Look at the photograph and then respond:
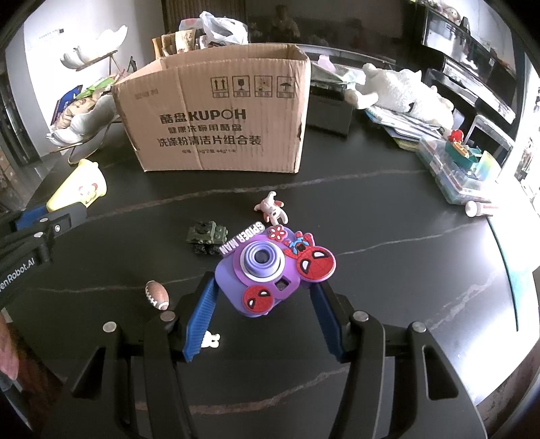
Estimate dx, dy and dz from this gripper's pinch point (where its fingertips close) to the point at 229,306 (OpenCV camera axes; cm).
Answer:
(-3.2, 4.1, 4.2)

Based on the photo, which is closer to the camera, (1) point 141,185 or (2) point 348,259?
(2) point 348,259

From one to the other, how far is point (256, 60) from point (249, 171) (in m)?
0.15

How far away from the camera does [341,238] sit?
0.21 meters

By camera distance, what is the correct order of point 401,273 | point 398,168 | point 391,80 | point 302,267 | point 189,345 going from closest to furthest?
point 189,345 < point 302,267 < point 401,273 < point 398,168 < point 391,80

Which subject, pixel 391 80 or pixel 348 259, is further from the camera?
pixel 391 80

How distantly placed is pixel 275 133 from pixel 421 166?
0.29 metres

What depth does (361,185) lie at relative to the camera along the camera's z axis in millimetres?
258

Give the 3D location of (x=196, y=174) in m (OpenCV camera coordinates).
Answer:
(-0.095, -0.064, 0.274)

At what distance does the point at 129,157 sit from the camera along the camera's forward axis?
0.32 meters

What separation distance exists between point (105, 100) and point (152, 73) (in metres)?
0.22

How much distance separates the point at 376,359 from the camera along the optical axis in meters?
0.05

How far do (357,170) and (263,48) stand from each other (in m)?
0.24

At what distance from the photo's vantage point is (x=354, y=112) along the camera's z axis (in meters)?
0.40

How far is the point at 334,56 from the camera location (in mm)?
1126

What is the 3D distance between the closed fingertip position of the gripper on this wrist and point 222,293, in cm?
7.1

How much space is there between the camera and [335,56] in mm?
1125

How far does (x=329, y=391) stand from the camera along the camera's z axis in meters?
0.12

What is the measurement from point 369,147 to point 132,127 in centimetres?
37.1

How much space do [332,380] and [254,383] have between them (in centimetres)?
6.5

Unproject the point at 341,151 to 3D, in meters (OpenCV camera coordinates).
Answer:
(0.122, -0.110, 0.304)

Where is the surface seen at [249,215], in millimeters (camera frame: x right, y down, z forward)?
(-17, -5, 231)

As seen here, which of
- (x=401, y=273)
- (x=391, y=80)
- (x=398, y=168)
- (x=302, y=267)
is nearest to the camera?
(x=302, y=267)

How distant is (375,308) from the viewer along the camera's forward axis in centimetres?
16.4

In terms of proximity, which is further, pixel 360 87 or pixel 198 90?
pixel 360 87

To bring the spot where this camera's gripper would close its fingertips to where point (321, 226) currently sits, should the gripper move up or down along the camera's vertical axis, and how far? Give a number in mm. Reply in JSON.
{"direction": "up", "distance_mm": 30}

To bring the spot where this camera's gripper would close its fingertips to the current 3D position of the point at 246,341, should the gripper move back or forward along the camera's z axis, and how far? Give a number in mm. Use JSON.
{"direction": "forward", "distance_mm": 24}
